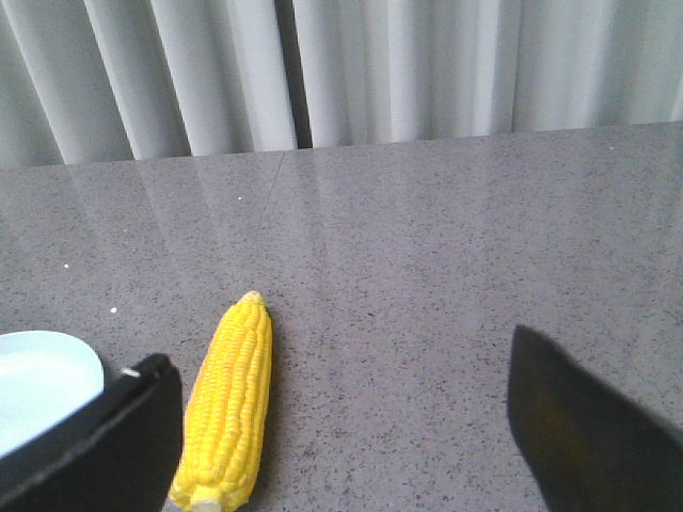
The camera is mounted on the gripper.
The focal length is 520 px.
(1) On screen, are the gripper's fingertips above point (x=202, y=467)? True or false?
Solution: True.
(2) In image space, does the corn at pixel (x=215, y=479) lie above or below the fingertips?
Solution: In the photo, the corn at pixel (x=215, y=479) is below the fingertips.
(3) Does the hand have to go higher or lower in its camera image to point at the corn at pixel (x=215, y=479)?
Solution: Pointing the TCP at the corn means moving it in the image down.
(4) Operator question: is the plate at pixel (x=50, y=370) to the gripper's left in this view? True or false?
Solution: true
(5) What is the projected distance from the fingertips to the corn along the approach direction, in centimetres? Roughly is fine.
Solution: Measured along the approach axis, the fingertips are short of the corn by 12 cm.
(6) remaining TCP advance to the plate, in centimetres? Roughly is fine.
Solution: Only counting the approach direction, the plate is forward of the fingertip plane by 25 cm.
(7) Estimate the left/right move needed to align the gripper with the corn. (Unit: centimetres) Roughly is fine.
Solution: The lateral offset of the corn from the gripper fingertips is 7 cm left.
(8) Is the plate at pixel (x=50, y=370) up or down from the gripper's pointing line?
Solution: For pointing at the plate at pixel (x=50, y=370), the required vertical shift in the tool frame is down.
